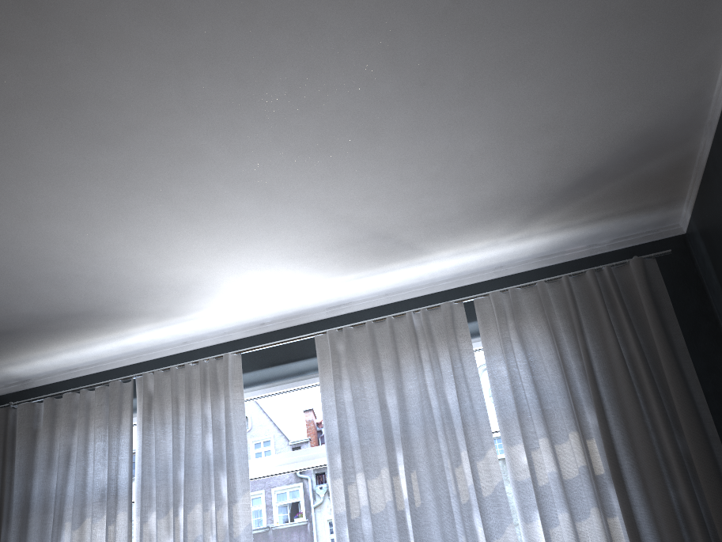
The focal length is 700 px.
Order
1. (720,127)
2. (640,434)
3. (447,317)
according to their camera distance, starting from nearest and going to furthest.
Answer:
(720,127) < (640,434) < (447,317)

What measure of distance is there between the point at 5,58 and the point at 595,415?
282cm

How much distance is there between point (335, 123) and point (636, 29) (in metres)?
1.12

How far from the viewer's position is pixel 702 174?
3263 millimetres

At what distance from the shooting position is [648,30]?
249 centimetres

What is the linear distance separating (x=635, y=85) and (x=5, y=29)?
2.22m

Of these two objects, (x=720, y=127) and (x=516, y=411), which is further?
(x=516, y=411)

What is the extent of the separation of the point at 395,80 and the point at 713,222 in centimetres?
174

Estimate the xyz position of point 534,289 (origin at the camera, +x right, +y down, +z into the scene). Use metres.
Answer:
(0.90, 0.10, 3.66)

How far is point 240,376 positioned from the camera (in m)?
3.90

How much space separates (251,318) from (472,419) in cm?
145

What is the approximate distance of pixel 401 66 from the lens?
2483 mm

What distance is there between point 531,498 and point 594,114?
1.73 m

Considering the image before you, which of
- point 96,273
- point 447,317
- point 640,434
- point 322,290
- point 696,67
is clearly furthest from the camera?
point 322,290

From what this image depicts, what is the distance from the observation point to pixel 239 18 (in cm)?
221

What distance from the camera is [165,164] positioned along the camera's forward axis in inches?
110

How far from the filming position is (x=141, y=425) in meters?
3.94

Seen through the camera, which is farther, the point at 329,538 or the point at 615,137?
the point at 329,538

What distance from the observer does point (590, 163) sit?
3.16 m

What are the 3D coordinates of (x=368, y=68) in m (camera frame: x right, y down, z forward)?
(0.02, -0.71, 2.47)

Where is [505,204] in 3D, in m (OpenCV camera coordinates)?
(0.69, -0.32, 3.37)

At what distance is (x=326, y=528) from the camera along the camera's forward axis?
3794mm

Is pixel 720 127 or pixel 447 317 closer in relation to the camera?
pixel 720 127
